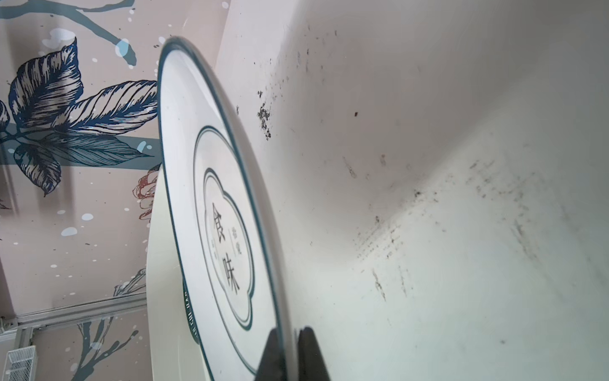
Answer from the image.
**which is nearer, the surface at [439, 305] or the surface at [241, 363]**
the surface at [241, 363]

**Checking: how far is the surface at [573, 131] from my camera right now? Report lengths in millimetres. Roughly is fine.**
about 125 millimeters

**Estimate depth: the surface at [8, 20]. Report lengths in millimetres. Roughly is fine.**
about 359 millimeters

